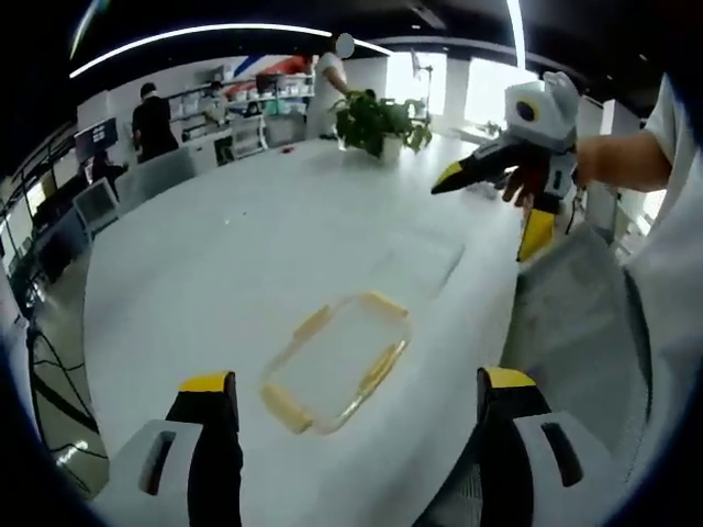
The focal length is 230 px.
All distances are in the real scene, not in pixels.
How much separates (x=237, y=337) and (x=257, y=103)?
14.875 ft

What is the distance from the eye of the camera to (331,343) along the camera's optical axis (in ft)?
0.90

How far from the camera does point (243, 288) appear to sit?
0.33 meters

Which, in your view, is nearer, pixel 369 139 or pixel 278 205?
pixel 278 205

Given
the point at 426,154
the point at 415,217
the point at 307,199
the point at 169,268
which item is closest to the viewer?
the point at 169,268

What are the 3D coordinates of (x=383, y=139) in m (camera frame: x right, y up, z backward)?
(0.091, 0.437, -0.735)

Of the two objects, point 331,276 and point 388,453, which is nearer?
point 388,453

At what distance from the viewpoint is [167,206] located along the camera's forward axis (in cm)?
58.5

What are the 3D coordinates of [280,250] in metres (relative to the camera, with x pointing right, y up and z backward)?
(-0.140, 0.025, -0.408)

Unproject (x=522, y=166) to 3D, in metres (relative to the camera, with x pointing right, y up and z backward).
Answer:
(0.189, 0.113, -0.202)

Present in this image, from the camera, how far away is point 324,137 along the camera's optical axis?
127.2cm

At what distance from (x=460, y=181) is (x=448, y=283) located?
0.584 ft

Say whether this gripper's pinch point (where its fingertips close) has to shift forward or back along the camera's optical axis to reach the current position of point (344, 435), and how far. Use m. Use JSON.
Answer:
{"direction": "forward", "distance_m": 0.064}

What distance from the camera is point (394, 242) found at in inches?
17.22

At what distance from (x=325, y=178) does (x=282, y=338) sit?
1.824 ft

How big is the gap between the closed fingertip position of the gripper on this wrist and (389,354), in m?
0.12

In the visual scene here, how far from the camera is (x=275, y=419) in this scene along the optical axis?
0.19 m

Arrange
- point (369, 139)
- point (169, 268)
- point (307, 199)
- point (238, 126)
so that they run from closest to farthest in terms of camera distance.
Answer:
1. point (169, 268)
2. point (307, 199)
3. point (369, 139)
4. point (238, 126)

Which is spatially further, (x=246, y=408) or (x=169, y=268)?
(x=169, y=268)

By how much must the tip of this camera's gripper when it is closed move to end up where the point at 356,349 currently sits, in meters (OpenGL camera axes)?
(0.001, -0.052, -0.143)

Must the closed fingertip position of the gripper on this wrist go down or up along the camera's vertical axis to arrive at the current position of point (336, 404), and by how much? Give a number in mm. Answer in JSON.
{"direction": "down", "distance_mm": 97}

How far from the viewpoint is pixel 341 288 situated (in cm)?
34.4

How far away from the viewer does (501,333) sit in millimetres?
281

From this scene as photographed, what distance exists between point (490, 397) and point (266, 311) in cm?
29.5

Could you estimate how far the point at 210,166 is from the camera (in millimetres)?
2109

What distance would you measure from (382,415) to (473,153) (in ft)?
1.00

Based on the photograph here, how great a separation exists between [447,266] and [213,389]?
38.7 cm
